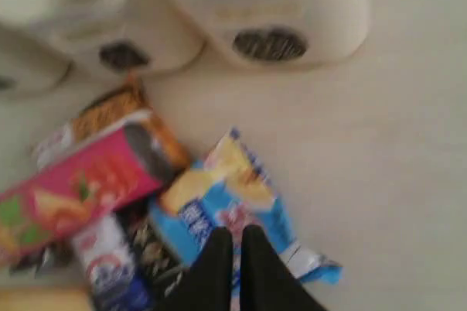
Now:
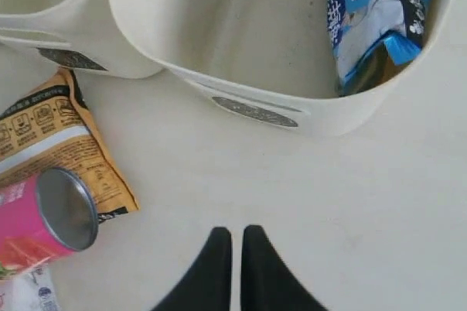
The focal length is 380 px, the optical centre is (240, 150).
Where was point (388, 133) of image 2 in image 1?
[389, 46]
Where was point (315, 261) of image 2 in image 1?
[354, 161]
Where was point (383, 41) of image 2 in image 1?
out of view
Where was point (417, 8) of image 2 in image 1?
out of view
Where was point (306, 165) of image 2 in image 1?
[327, 90]
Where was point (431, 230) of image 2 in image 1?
[449, 105]
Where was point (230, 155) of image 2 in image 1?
[262, 103]
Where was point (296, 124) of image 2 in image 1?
[307, 45]
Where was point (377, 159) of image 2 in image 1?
[386, 67]
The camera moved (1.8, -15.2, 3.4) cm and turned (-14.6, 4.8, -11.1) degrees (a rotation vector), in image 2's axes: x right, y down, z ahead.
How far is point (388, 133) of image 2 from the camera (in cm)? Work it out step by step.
Match in image 1: (389, 46)
Lens distortion: small
Without the rotation = (389, 46) rotated by (14.6, -4.8, 11.1) degrees = (394, -31)
Parallax in y = -31 - 133 = -164 px
Pixels from centre = -31 - 150 = -181 px
Depth = (focal length * move down - pixels from centre * move ahead) / parallax = (380 * (-15.2) - (-181) * 3.4) / (-164) = (-5776 - (-615.4)) / (-164) = -5160.6 / (-164) = 31.5 cm
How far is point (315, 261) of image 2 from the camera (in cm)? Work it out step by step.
Match in image 1: (354, 161)
Lens distortion: small
Without the rotation = (354, 161) rotated by (14.6, -4.8, 11.1) degrees = (327, 83)
Parallax in y = 83 - 261 = -178 px
Pixels from centre = 83 - 150 = -67 px
Depth = (focal length * move down - pixels from centre * move ahead) / parallax = (380 * (-15.2) - (-67) * 3.4) / (-178) = (-5776 - (-227.8)) / (-178) = -5548.2 / (-178) = 31.2 cm
